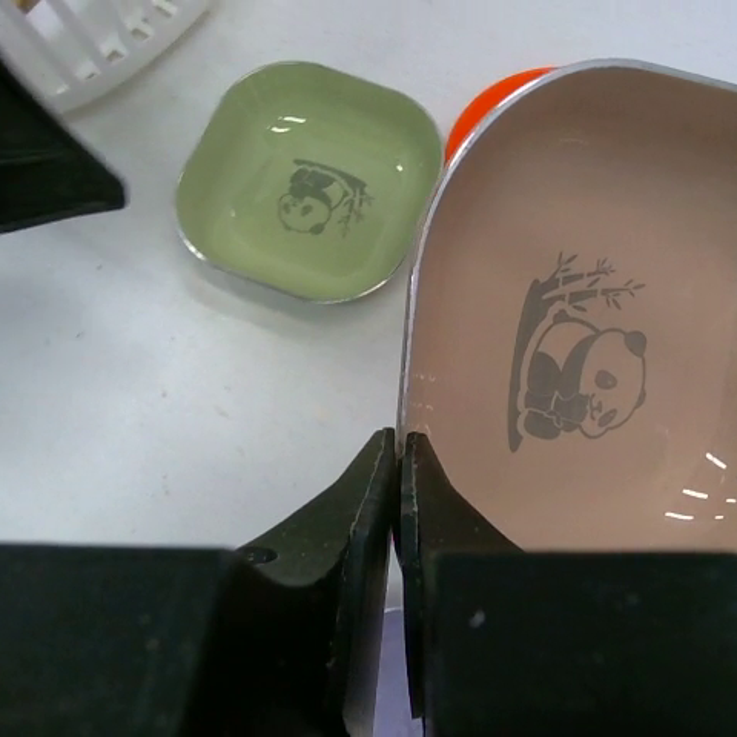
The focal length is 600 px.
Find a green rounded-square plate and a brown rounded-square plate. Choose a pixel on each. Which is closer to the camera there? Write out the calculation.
Green rounded-square plate: pixel (307, 183), depth ≈ 38.6 cm
Brown rounded-square plate: pixel (645, 287), depth ≈ 17.7 cm
Comparison: 17.7 < 38.6
Answer: brown rounded-square plate
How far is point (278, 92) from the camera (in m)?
0.378
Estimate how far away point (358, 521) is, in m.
0.088
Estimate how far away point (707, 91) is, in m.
0.138
